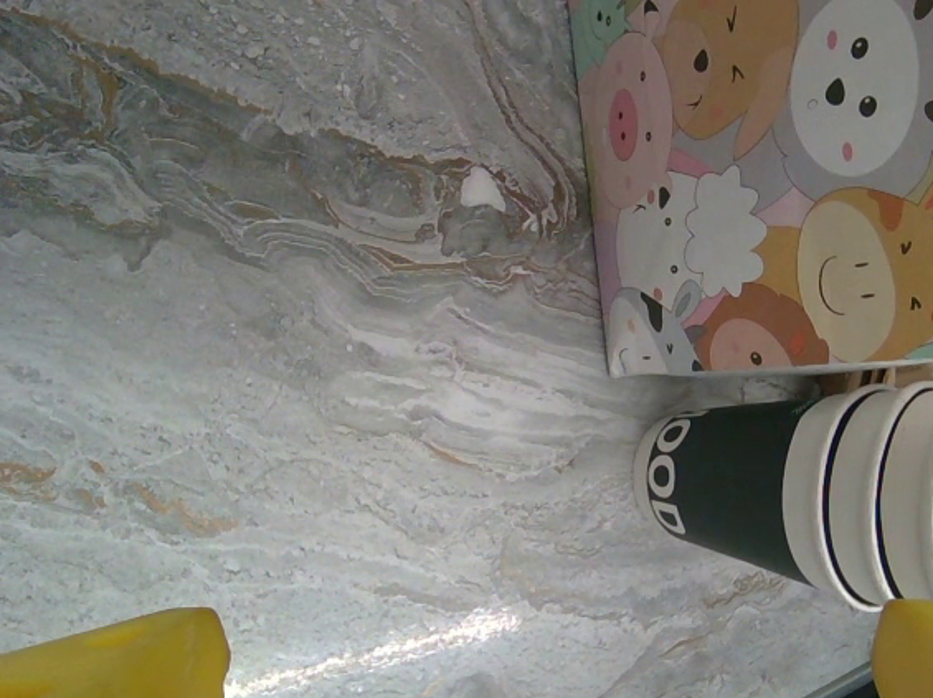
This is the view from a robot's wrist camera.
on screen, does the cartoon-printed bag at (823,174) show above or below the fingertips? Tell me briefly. The cartoon-printed bag at (823,174) appears above the fingertips in the picture.
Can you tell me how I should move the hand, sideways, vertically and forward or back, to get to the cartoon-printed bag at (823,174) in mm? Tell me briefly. It's 86 mm right, 48 mm up and 142 mm forward.
